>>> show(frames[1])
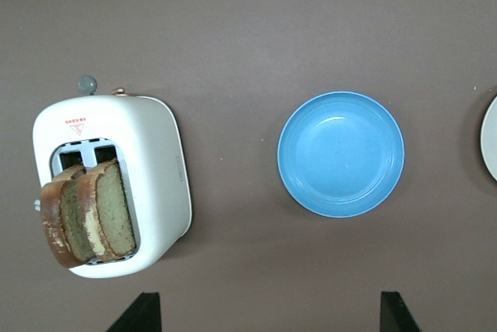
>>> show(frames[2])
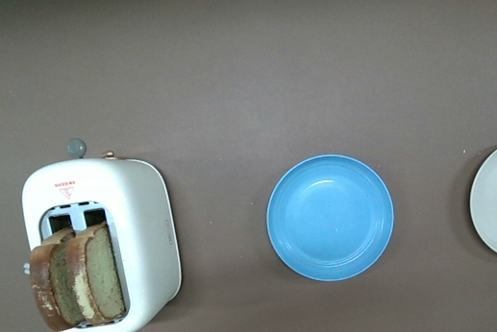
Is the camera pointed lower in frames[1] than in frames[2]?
Yes
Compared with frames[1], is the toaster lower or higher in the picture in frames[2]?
Lower
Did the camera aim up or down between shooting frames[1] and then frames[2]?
Up
